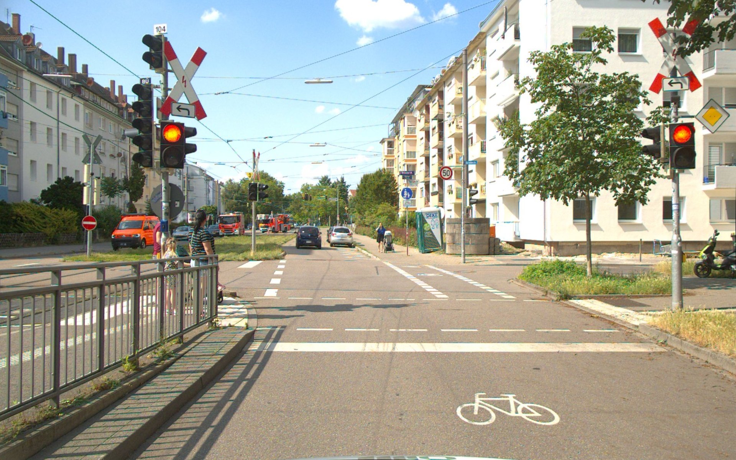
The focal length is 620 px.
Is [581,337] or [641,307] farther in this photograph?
[641,307]

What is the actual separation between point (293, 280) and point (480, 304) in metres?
6.56

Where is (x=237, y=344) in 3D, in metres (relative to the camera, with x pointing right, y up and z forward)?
(-1.60, -1.31, 7.26)

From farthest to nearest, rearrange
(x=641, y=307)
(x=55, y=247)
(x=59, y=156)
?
(x=59, y=156), (x=55, y=247), (x=641, y=307)

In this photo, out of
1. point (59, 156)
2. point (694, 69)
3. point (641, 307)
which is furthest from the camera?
point (59, 156)

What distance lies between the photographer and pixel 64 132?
60055 mm

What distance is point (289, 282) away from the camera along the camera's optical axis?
16271 mm

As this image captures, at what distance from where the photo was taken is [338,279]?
57.9ft

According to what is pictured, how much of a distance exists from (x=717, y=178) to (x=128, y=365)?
1286 inches

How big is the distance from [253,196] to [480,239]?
1112 cm

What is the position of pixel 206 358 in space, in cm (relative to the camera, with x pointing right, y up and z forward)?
(-176, -132, 648)

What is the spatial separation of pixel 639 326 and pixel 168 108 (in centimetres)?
820

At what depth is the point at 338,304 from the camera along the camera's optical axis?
1175 cm

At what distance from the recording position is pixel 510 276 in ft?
63.8

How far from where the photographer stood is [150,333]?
19.9 ft

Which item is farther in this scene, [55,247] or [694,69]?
[55,247]

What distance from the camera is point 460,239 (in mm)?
30240

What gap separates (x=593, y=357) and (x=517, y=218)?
33.2 metres

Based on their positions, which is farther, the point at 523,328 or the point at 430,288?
the point at 430,288

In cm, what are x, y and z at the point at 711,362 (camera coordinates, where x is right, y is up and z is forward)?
(375, -144, 688)

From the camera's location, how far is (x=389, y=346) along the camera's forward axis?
768cm

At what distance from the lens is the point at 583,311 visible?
430 inches

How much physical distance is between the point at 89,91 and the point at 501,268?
60544 mm
